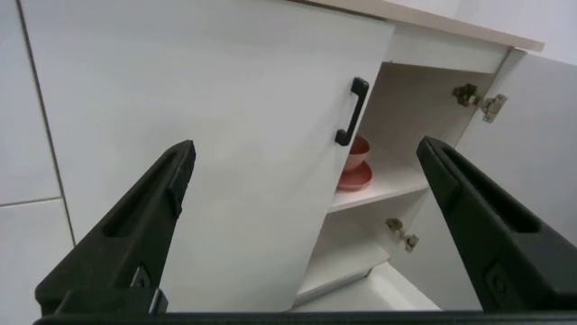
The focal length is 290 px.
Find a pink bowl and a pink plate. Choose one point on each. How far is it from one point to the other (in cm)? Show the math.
Pink bowl: at (361, 147), depth ≈ 70.6 cm
Pink plate: at (355, 177), depth ≈ 66.8 cm
Offset in the image plane ≈ 7.4 cm
Depth offset = 70.6 - 66.8 = 3.8 cm
Distance = sqrt(offset in the image plane^2 + depth offset^2) = sqrt(7.4^2 + 3.8^2) = 8.3 cm
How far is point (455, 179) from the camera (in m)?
0.10
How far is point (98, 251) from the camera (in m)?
0.07
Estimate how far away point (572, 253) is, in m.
0.07
